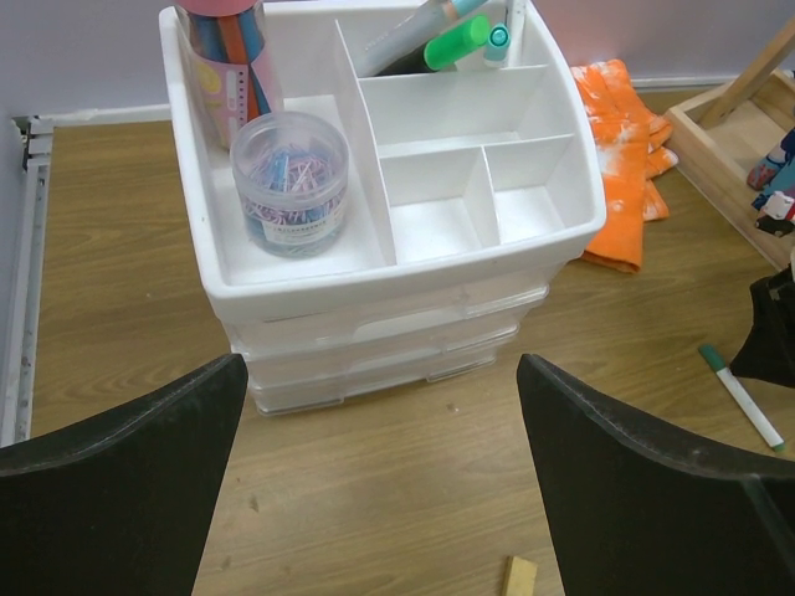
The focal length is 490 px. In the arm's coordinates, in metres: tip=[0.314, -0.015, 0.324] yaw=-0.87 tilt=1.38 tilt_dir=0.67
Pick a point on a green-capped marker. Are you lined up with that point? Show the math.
Green-capped marker: at (454, 42)
Spot straight below the gripper: (343, 498)
Offset right in the image ≈ 0.040 m
Offset up in the image ≈ 0.202 m
Image right, in the arm's axes = (cos(yaw), sin(yaw)) = (cos(-0.87), sin(-0.87)) = (0.645, -0.764)
Image up, in the arm's axes = (-sin(yaw), cos(yaw)) = (0.764, 0.645)
Move = offset right × image right + offset up × image up = 0.040 × (0.645, -0.764) + 0.202 × (0.764, 0.645) = (0.180, 0.100) m
New position = tip + move = (0.314, -0.015) + (0.180, 0.100) = (0.494, 0.085) m
Distance to move = √(0.180² + 0.100²) = 0.206 m
Lined up (within 0.02 m)? 0.206 ≥ 0.02, so no
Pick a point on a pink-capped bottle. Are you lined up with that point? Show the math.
Pink-capped bottle: at (230, 63)
Spot straight below the gripper: (343, 498)
Offset right in the image ≈ -0.077 m
Offset up in the image ≈ 0.172 m
Image right, in the arm's axes = (cos(yaw), sin(yaw)) = (cos(-0.87), sin(-0.87)) = (0.645, -0.764)
Image up, in the arm's axes = (-sin(yaw), cos(yaw)) = (0.764, 0.645)
Move = offset right × image right + offset up × image up = -0.077 × (0.645, -0.764) + 0.172 × (0.764, 0.645) = (0.082, 0.170) m
New position = tip + move = (0.314, -0.015) + (0.082, 0.170) = (0.396, 0.155) m
Distance to move = √(0.082² + 0.170²) = 0.189 m
Lined up (within 0.02 m)? 0.189 ≥ 0.02, so no
